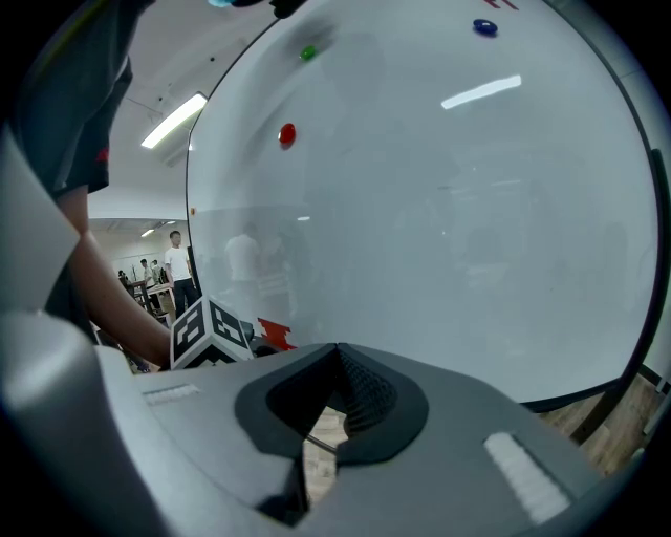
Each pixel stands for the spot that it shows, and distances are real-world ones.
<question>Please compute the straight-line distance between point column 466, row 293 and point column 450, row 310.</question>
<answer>About 0.023 m apart.</answer>
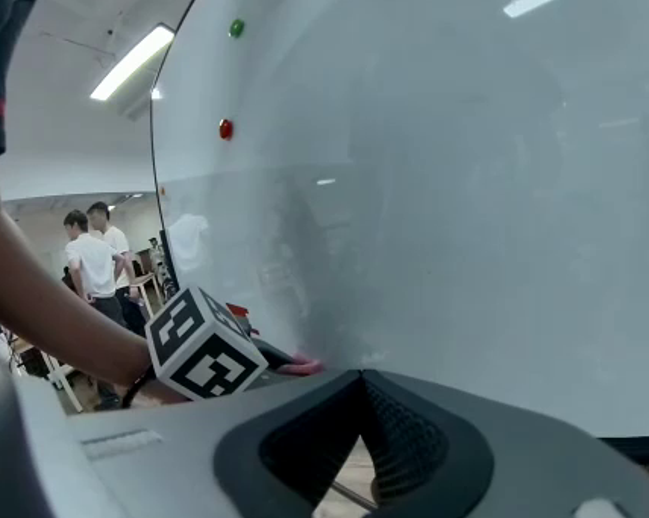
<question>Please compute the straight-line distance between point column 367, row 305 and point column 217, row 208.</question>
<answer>About 0.324 m apart.</answer>
